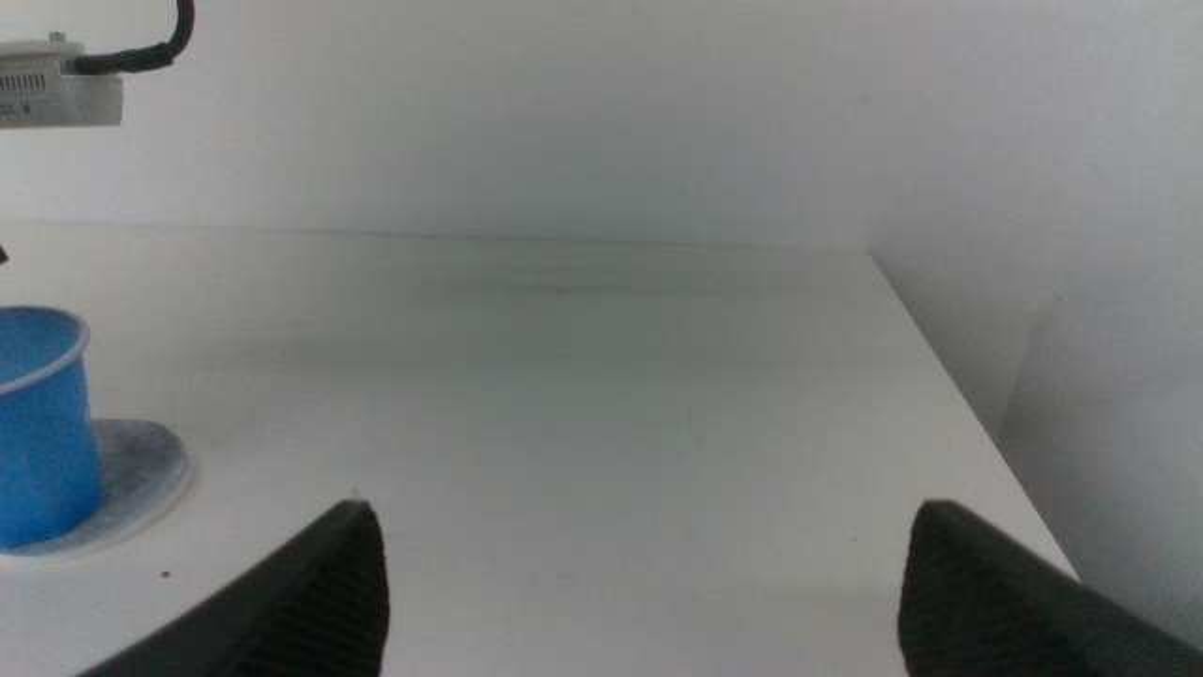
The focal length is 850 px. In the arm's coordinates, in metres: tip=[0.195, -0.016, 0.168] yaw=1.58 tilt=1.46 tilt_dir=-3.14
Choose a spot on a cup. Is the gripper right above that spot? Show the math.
Cup: pixel (38, 424)
Where the gripper would land: below the picture
Gap right in the picture ≈ -0.216 m
Gap up in the picture ≈ 0.183 m
Picture right, in the arm's axes = (cos(yaw), sin(yaw)) = (cos(1.58), sin(1.58)) = (-0.009, 1.000)
Picture up, in the arm's axes = (-sin(yaw), cos(yaw)) = (-1.000, -0.009)
Move = gap right · picture right + gap up · picture up = -0.216 · (-0.009, 1.000) + 0.183 · (-1.000, -0.009) = (-0.181, -0.218) m
New position = tip + move = (0.195, -0.016) + (-0.181, -0.218) = (0.014, -0.234) m
Distance to move = √((-0.181)² + (-0.218)²) = 0.283 m
Lined up (within 0.02 m)? 0.283 ≥ 0.02, so no
